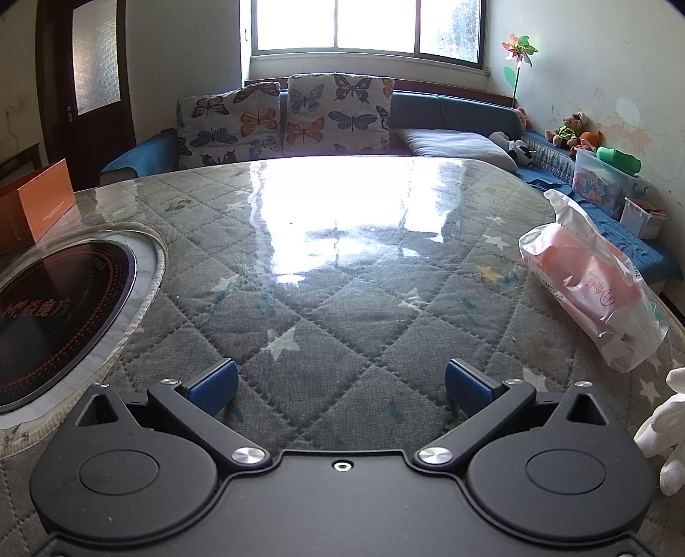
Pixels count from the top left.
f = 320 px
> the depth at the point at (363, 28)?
207.0 centimeters
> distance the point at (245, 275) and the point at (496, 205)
30.0 centimeters
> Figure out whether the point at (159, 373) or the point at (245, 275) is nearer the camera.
the point at (159, 373)
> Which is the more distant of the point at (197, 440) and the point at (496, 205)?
the point at (496, 205)
